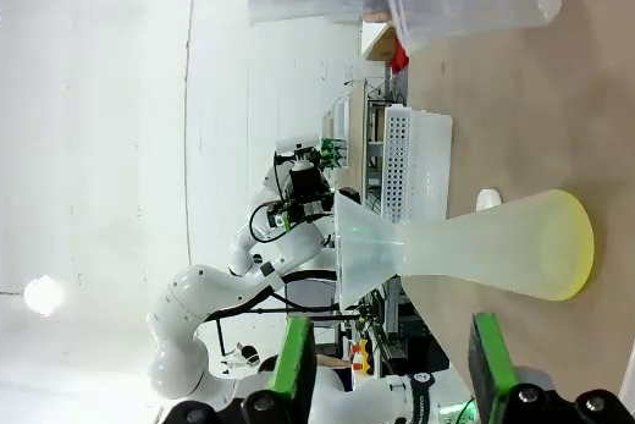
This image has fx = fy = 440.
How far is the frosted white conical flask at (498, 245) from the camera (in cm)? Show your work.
True size ≈ 22.4 cm
Opposite edges: (337, 251), (592, 242)
Size in pixels = √((592 - 337)² + (251 - 242)²) = 255 px
Depth = focal length · true size / size in pixels = 440 · 22.4 / 255 = 38.7 cm
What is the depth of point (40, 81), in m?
3.457
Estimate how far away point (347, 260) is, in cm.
38.6
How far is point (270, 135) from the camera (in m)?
4.296
